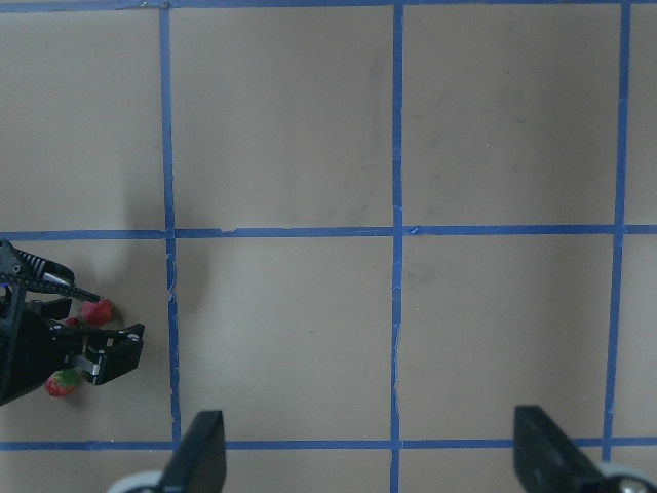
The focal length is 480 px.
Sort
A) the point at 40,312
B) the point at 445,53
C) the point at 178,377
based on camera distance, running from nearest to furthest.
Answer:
the point at 40,312
the point at 445,53
the point at 178,377

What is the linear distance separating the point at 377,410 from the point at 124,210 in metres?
0.348

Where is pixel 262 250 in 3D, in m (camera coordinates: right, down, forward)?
(-0.072, 0.002, 0.509)

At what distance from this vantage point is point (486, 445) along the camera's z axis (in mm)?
531

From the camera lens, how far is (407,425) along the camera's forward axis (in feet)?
1.736

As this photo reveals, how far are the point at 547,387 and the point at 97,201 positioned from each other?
0.528m

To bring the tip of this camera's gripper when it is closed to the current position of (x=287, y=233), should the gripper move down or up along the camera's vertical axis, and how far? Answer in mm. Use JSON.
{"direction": "up", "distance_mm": 73}

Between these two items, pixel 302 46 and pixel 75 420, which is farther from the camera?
pixel 75 420

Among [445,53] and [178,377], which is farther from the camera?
[178,377]

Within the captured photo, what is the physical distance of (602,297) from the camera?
0.515m

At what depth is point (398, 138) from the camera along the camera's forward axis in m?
0.498

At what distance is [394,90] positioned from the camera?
49.3cm

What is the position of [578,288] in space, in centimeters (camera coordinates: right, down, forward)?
(26.8, 4.3, 51.4)

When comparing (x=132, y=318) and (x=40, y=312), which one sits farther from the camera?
(x=132, y=318)

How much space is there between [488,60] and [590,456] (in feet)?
1.474

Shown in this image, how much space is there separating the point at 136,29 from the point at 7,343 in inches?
12.92

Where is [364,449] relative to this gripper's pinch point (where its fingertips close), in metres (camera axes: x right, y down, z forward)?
(0.027, 0.167, 0.371)

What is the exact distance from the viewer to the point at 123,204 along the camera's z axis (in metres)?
0.504

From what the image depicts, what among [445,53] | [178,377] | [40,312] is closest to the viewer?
[40,312]

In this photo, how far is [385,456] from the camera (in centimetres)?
53.3

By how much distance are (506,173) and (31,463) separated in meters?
0.613

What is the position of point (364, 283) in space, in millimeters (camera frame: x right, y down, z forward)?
(38, 38, 513)

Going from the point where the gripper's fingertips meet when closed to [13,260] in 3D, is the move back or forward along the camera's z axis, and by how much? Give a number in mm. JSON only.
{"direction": "forward", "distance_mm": 188}

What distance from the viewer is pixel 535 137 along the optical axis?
1.633 ft

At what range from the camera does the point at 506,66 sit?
490 mm

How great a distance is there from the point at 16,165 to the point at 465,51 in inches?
19.01

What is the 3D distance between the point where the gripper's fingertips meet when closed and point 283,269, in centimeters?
35.8
